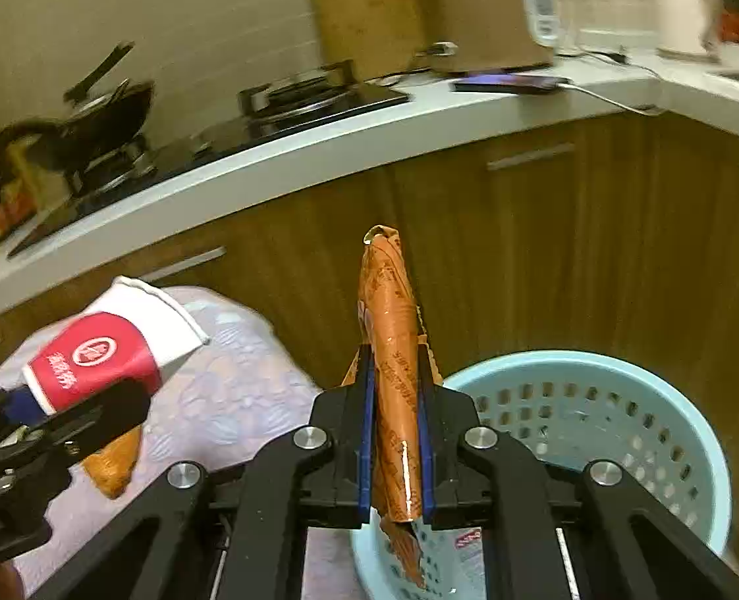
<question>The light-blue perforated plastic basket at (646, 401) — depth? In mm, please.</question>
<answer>270</answer>
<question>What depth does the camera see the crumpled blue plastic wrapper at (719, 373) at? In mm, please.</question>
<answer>No crumpled blue plastic wrapper in this image.</answer>
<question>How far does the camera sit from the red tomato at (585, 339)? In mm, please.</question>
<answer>No red tomato visible.</answer>
